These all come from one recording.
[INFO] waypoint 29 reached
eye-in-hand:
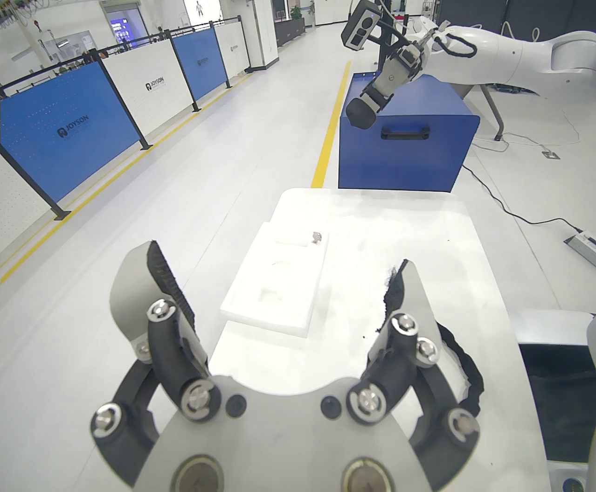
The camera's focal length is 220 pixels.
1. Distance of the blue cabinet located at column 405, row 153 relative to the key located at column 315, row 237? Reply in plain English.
Best guess: 0.43m.
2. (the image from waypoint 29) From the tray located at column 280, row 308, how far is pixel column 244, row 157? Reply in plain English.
About 2.25m apart.
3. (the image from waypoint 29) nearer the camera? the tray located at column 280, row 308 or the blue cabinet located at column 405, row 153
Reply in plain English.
The tray, I think.
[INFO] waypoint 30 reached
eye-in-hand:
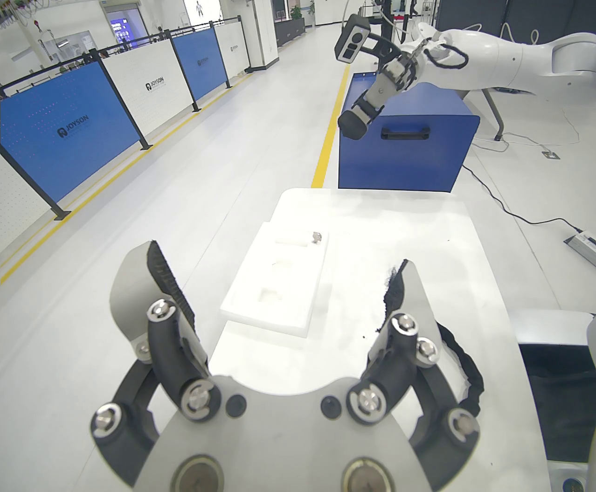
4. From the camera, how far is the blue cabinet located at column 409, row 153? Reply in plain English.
Somewhere near 0.75m.
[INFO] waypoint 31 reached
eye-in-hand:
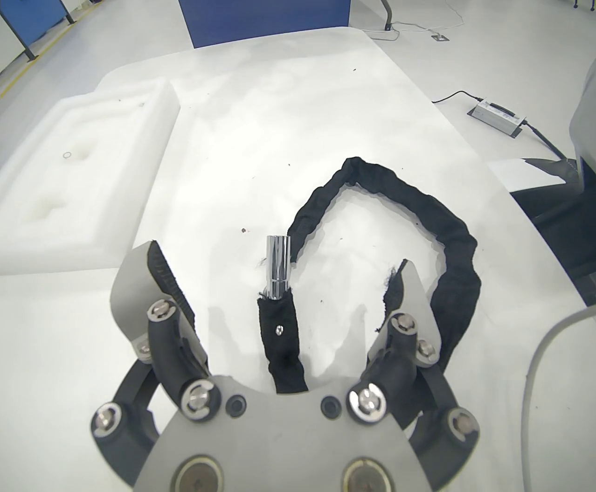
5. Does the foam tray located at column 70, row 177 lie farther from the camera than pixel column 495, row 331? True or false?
True.
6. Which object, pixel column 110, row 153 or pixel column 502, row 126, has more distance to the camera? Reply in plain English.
That would be pixel column 502, row 126.
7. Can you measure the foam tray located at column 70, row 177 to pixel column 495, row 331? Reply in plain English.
I get 0.46m.
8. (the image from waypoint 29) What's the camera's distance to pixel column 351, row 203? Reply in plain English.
Approximately 0.76m.
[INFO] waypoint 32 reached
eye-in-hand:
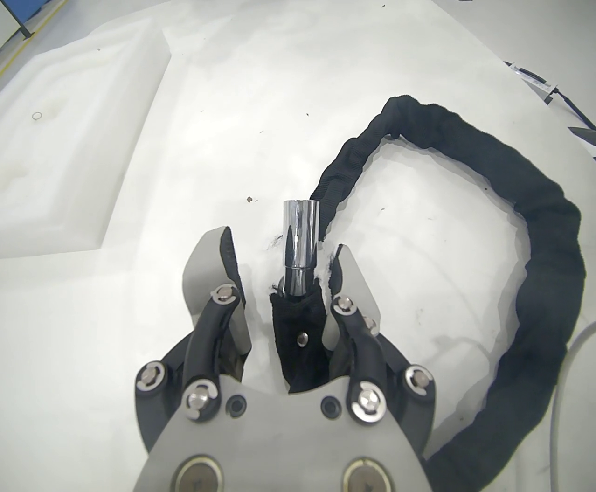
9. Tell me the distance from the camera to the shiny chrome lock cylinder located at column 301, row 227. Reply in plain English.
I'd estimate 0.11m.
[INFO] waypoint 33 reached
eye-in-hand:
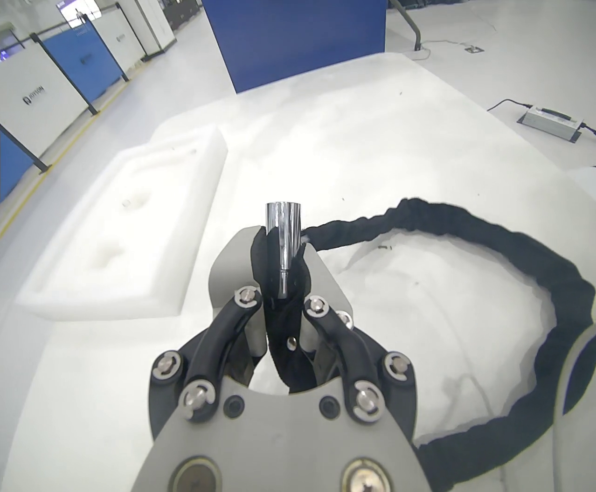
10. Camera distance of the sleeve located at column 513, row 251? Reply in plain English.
Roughly 0.18m.
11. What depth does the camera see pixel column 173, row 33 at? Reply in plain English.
Somewhere near 4.97m.
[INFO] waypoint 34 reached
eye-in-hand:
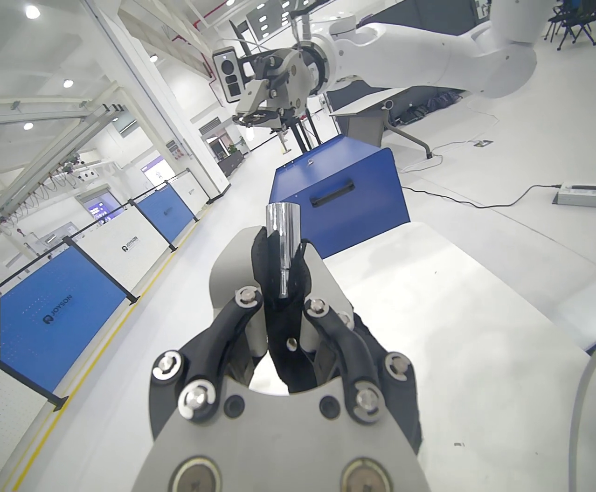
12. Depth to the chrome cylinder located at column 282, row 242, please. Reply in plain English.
0.12m from the camera.
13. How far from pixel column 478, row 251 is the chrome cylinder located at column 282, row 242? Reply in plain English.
It comes to 1.47m.
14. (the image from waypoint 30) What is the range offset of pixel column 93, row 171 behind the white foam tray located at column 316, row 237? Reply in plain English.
It's 1.71m deeper.
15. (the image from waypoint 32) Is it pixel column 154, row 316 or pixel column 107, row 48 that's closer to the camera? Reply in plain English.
Should be pixel column 154, row 316.
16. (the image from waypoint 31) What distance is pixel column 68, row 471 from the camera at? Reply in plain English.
0.13m, roughly.
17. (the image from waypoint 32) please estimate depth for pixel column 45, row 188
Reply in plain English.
0.14m from the camera.
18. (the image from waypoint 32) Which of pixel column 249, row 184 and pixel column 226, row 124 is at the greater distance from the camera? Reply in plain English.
Pixel column 226, row 124 is more distant.
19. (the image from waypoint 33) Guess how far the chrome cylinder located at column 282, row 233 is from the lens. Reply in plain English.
The camera is 0.12m from the chrome cylinder located at column 282, row 233.
